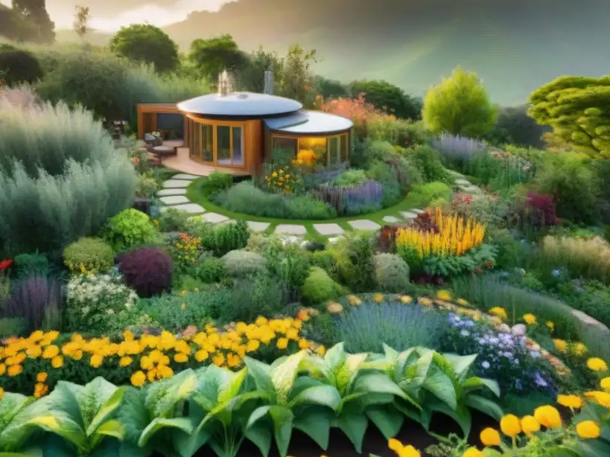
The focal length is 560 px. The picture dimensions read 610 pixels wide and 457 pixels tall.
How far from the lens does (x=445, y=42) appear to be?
51.7 metres

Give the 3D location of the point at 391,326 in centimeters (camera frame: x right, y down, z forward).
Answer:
(72, 81, 473)

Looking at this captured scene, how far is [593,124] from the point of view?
1731 cm

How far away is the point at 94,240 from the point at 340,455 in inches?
170

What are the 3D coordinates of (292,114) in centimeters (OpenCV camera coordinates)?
(-31, -274, 1351)

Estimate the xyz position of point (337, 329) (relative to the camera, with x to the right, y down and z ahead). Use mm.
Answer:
(278, 878, 4937)

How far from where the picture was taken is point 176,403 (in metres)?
3.33

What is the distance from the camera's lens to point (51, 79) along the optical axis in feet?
55.9

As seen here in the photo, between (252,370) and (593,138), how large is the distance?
703 inches

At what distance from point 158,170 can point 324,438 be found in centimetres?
1017

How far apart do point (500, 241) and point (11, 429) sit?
650 cm

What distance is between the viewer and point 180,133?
16.3m

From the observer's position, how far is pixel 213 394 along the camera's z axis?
338 centimetres

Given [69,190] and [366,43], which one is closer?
[69,190]

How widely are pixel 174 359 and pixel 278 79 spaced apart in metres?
15.9

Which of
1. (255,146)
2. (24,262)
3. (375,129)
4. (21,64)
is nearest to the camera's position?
(24,262)

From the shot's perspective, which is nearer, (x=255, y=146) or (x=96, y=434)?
(x=96, y=434)

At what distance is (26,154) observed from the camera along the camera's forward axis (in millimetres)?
7418

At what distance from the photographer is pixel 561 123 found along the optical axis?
1852 cm

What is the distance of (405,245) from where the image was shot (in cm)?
716

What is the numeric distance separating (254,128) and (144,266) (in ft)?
23.8

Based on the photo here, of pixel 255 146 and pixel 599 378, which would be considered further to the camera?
pixel 255 146

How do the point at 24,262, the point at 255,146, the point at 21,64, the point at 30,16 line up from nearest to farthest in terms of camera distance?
the point at 24,262 → the point at 255,146 → the point at 21,64 → the point at 30,16
